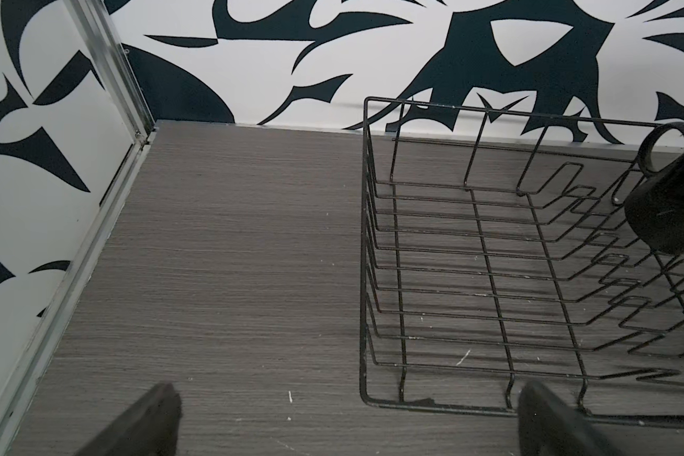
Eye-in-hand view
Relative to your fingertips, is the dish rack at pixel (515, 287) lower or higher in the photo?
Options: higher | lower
higher
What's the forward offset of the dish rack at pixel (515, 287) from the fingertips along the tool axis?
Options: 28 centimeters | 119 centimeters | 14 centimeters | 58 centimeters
28 centimeters
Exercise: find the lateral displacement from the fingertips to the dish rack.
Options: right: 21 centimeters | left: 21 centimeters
right: 21 centimeters
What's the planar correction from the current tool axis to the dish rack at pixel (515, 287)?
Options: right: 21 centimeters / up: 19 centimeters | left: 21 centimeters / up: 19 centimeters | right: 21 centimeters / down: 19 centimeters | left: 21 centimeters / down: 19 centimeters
right: 21 centimeters / down: 19 centimeters
